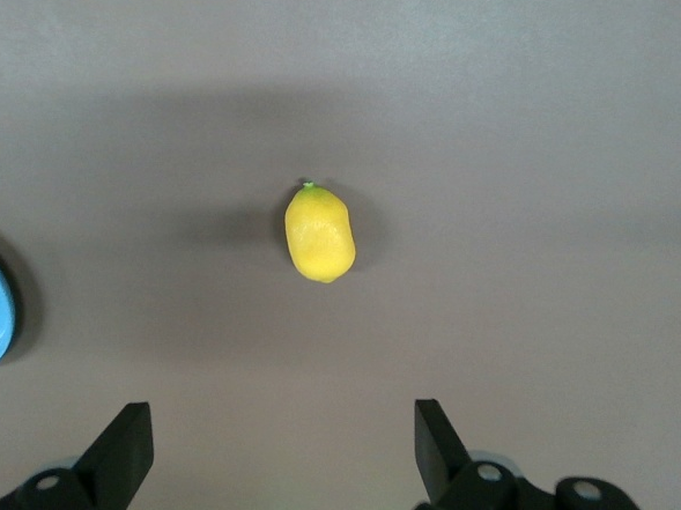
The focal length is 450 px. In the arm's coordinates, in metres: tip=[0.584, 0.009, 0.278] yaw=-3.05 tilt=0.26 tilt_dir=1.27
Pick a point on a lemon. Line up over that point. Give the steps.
Lemon: at (317, 217)
Spot straight below the gripper: (325, 218)
Gap right in the picture ≈ -0.007 m
Gap up in the picture ≈ 0.000 m
Picture right, in the arm's axes = (cos(yaw), sin(yaw)) = (cos(-3.05), sin(-3.05)) = (-0.996, -0.091)
Picture up, in the arm's axes = (-sin(yaw), cos(yaw)) = (0.091, -0.996)
Move = gap right * picture right + gap up * picture up = -0.007 * (-0.996, -0.091) + 0.000 * (0.091, -0.996) = (0.007, 0.001) m
Goal = tip + move = (0.584, 0.009) + (0.007, 0.001) = (0.591, 0.010) m
Distance to move = sqrt(0.007^2 + 0.001^2) = 0.007 m
Already lined up (within 0.02 m)? 0.007 < 0.02, so yes
